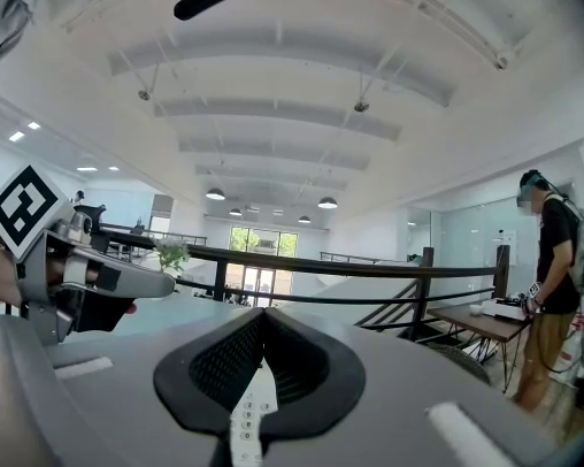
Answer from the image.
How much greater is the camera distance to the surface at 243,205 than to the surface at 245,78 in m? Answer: 4.00 metres
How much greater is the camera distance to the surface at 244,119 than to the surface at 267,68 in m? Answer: 1.23 metres
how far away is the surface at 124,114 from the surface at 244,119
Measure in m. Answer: 2.70 metres
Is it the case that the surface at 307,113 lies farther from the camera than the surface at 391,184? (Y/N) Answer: N
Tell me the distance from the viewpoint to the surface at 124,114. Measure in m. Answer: 2.15 metres
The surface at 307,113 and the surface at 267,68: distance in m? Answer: 1.29 metres
